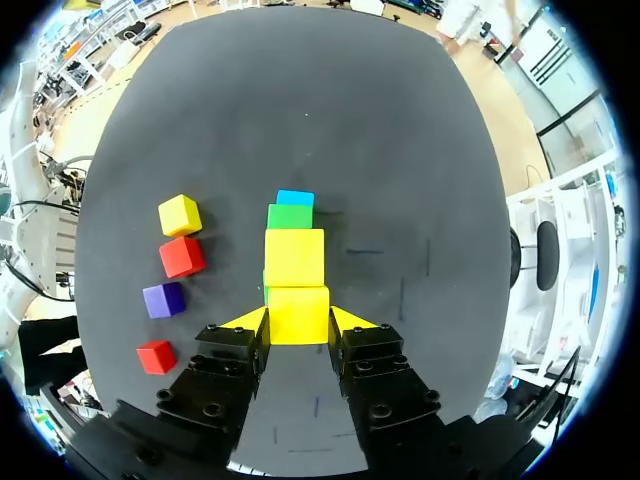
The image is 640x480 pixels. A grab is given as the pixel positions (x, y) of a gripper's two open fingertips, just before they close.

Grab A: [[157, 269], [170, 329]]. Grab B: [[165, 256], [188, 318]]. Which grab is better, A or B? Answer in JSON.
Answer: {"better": "A", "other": "blocked"}

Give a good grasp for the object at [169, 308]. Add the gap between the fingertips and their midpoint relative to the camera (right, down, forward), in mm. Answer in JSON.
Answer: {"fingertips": [[160, 268], [181, 329]], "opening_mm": 67, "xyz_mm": [-138, 67, 174]}

